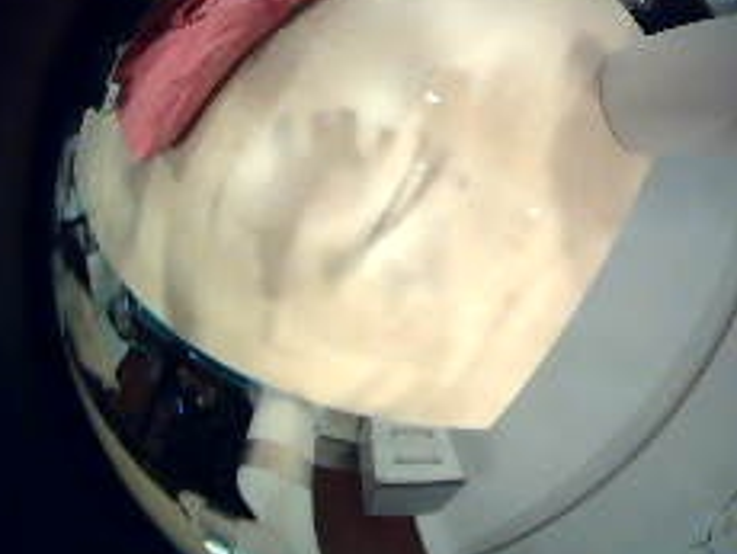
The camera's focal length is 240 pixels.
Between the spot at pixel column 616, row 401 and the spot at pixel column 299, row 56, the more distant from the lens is the spot at pixel column 616, row 401.
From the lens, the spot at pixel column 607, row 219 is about 212 mm away.
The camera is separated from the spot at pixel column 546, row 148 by 192 mm.
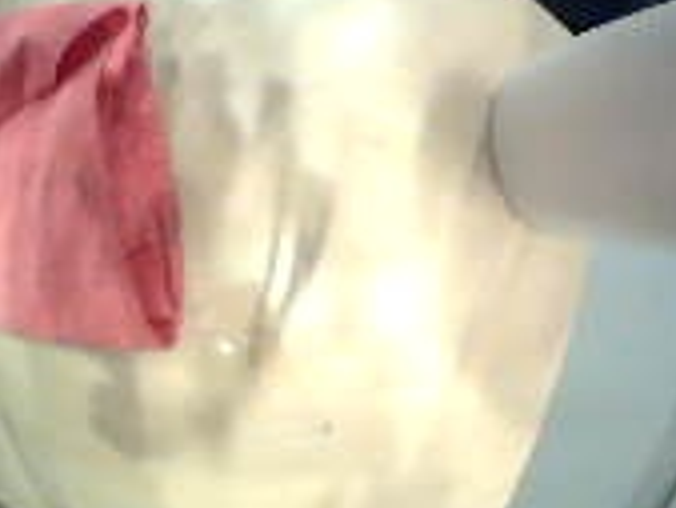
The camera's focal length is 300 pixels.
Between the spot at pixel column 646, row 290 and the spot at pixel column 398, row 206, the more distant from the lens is the spot at pixel column 646, row 290.
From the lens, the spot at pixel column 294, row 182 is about 182 mm away.
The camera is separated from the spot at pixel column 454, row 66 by 188 mm.
